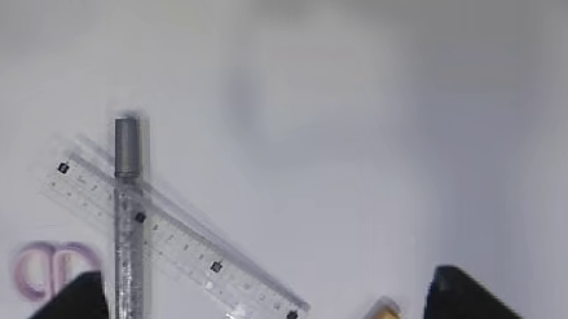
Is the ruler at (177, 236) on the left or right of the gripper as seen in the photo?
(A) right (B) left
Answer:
B
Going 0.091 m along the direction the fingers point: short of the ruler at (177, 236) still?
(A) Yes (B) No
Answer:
A
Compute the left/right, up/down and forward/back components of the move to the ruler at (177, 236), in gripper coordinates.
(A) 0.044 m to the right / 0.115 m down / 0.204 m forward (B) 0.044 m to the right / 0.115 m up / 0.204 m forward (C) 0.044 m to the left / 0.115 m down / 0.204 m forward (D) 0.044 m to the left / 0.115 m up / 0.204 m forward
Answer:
C
